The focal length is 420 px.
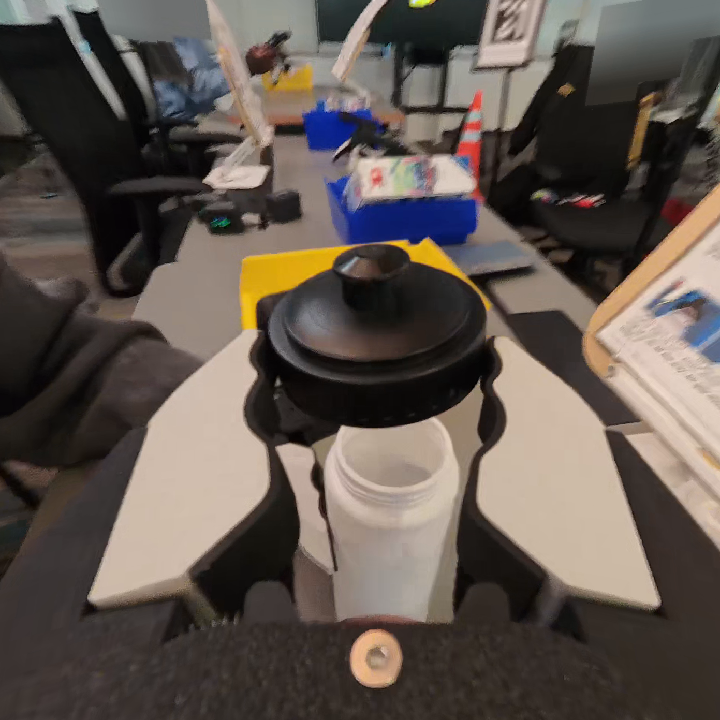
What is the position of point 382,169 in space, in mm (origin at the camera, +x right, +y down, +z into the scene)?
(46, -348, 773)

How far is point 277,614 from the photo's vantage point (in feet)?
0.183

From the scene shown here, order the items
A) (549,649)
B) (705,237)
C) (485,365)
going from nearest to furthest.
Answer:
(549,649)
(485,365)
(705,237)

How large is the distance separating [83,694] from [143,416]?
0.406 metres

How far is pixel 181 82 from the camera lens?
1.678m

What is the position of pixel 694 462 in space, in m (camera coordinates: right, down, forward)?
(0.237, 0.073, 0.280)

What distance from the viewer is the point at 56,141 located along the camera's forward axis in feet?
3.520

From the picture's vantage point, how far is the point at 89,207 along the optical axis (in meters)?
1.146

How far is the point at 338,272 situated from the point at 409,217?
0.789m

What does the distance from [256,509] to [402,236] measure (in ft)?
2.819

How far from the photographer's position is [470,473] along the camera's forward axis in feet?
0.252

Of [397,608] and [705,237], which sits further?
[705,237]

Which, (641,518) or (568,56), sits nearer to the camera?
(641,518)

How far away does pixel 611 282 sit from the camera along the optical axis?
1921 millimetres

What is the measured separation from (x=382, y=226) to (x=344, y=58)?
5.831 ft

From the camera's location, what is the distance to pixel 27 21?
386.3 centimetres

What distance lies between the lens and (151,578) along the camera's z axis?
0.062m
